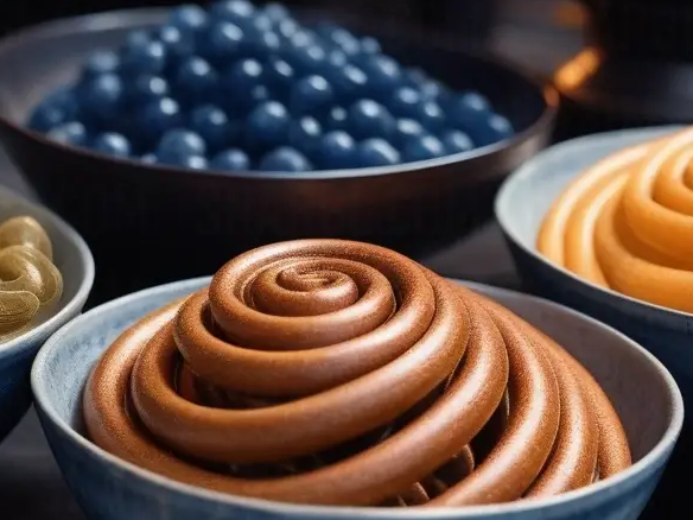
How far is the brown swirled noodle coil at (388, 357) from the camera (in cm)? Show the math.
Edges: (82, 398), (608, 398)
Actual span: about 16.3 cm
Span in pixels = 608 - 82 = 526 px
Focal length: about 1590 px
Depth = focal length * actual span / span in pixels = 1590 * 16.3 / 526 = 49.3 cm
